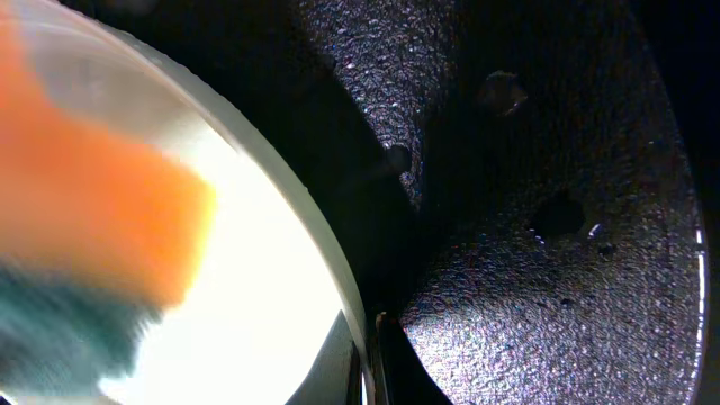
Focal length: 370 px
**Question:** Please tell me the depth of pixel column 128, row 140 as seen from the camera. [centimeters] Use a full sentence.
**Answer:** Relative to the camera, pixel column 128, row 140 sits at a depth of 9.6 cm.

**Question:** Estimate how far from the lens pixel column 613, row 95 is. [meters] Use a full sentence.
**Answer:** The distance between the lens and pixel column 613, row 95 is 0.062 m.

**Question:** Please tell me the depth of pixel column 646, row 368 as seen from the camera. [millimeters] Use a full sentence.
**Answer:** In this image, the depth of pixel column 646, row 368 is roughly 80 mm.

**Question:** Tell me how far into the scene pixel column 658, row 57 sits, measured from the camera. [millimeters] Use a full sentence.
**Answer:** Along the camera's viewing axis, pixel column 658, row 57 is 58 mm out.

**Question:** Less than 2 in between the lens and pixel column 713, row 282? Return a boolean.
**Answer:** false

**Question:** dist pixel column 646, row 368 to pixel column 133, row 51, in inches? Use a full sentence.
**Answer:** The distance of pixel column 646, row 368 from pixel column 133, row 51 is about 5.3 in.

